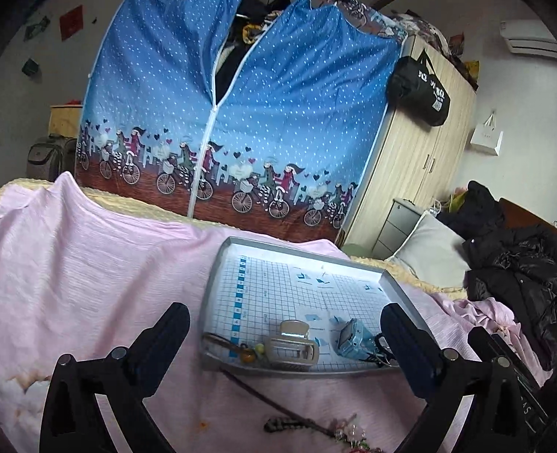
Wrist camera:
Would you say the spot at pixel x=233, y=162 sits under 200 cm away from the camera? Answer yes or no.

yes

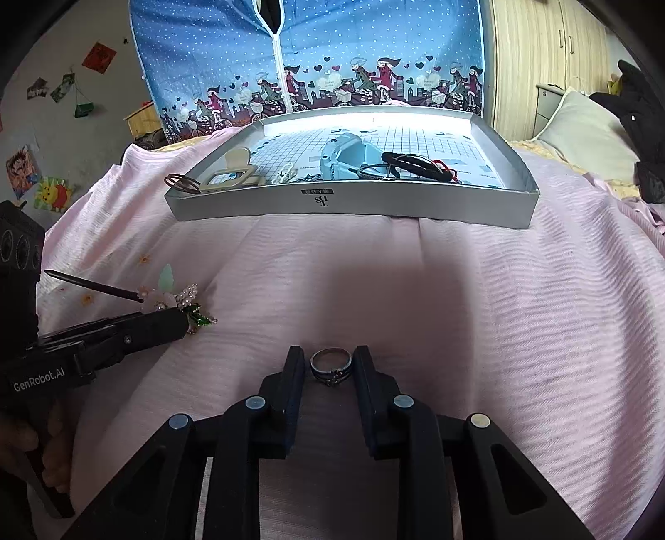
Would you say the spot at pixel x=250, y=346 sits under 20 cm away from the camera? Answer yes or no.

yes

